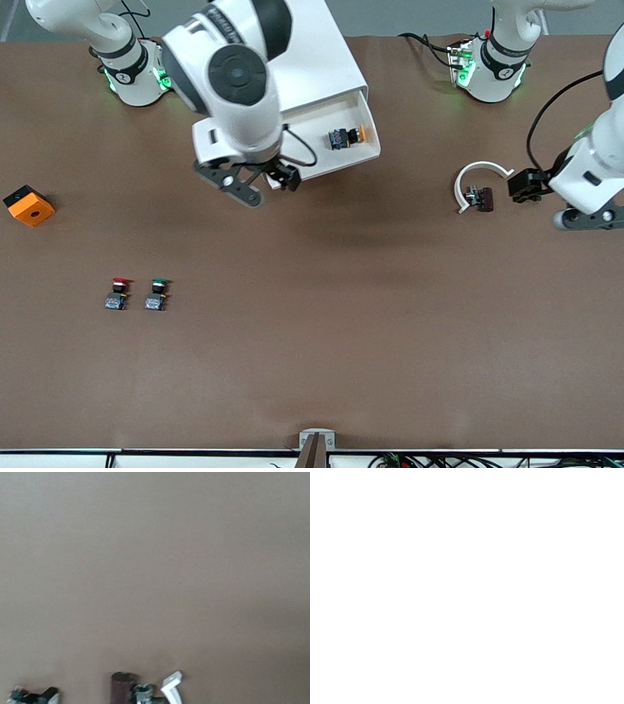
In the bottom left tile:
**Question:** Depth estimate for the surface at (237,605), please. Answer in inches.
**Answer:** It's roughly 20.1 inches from the lens.

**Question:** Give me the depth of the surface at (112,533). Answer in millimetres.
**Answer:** 505 millimetres, roughly.

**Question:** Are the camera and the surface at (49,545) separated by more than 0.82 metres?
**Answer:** no

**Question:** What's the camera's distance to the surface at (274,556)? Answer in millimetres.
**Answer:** Roughly 494 millimetres.

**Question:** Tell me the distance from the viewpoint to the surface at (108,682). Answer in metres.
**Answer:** Roughly 0.550 metres from the viewpoint.

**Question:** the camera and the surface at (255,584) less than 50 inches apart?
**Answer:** yes

